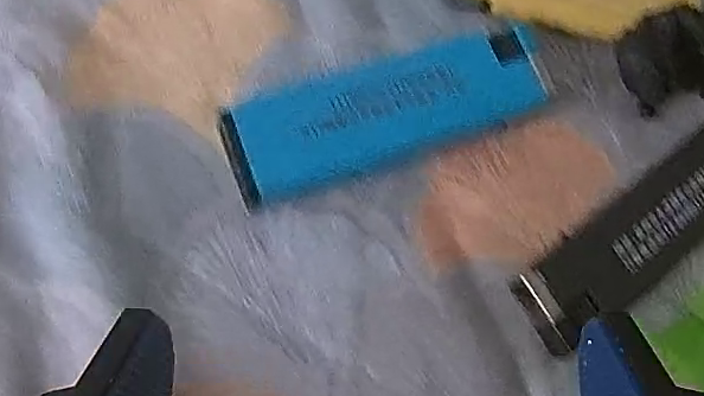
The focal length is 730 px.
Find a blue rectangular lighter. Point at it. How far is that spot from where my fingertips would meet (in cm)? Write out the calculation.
Where the fingertips would meet: pixel (370, 323), depth: about 13.1 cm
Blue rectangular lighter: pixel (347, 123), depth: about 16.4 cm
Forward = object depth - fingertip depth = 16.4 - 13.1 = 3.3 cm
Right of the fingertips: about -0.5 cm
Down from the fingertips: about -3.7 cm
Distance = sqrt(forward^2 + right^2 + down^2) = sqrt(3.3^2 + (-0.5)^2 + (-3.7)^2) = 5.0 cm
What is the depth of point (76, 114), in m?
0.163
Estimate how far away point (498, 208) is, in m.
0.176
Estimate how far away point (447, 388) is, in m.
0.158
